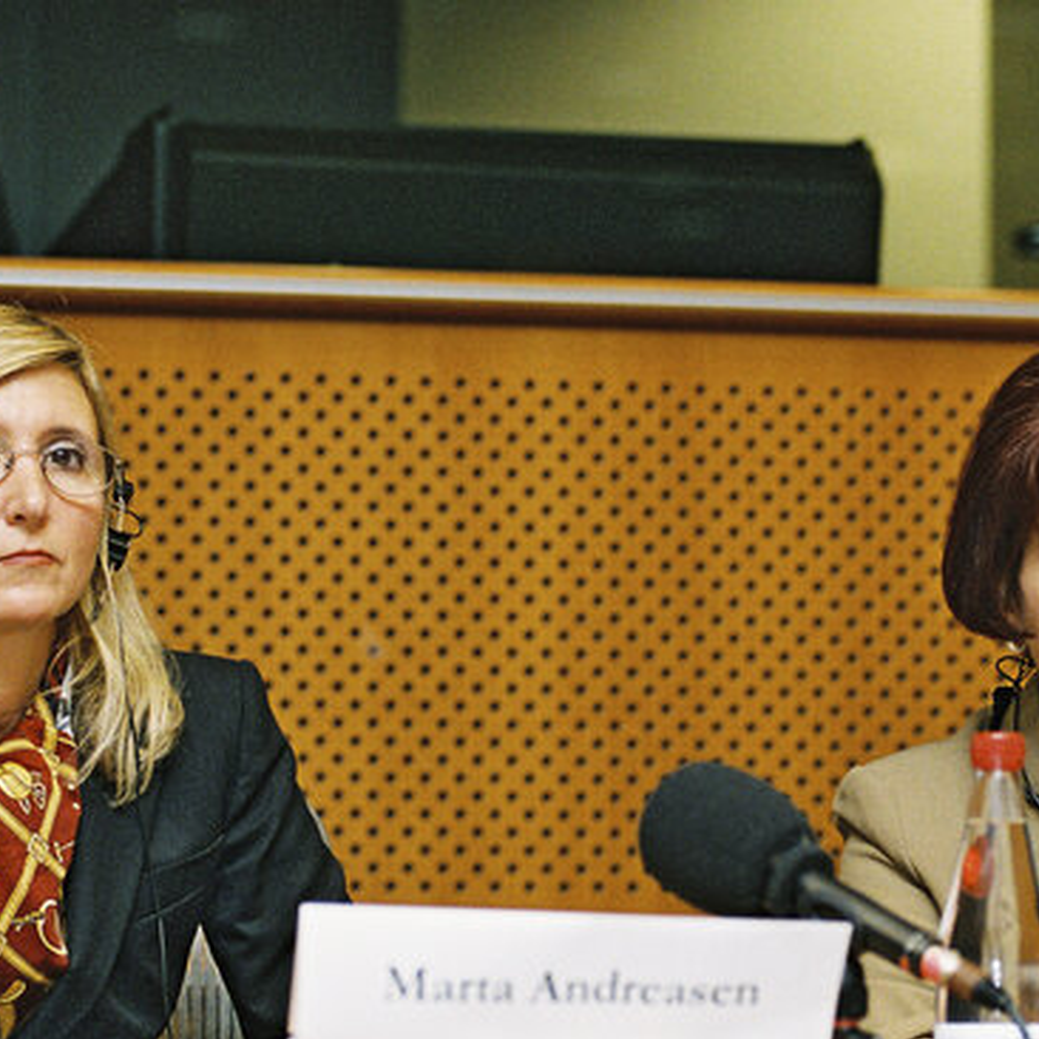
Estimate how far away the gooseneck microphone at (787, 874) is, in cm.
679.7
